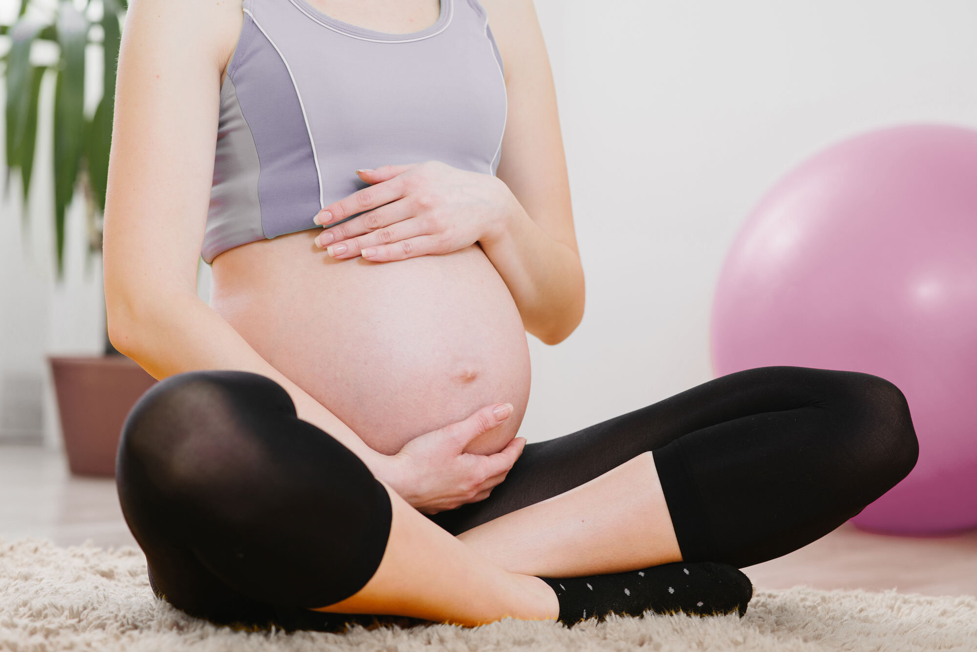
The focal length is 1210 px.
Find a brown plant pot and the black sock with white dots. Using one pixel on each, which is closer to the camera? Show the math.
Brown plant pot: pixel (95, 407), depth ≈ 217.1 cm
Black sock with white dots: pixel (654, 591), depth ≈ 95.5 cm
Depths: 95.5 < 217.1
Closer: black sock with white dots
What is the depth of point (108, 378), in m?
2.17
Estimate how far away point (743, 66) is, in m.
2.13
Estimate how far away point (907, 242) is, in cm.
154.2
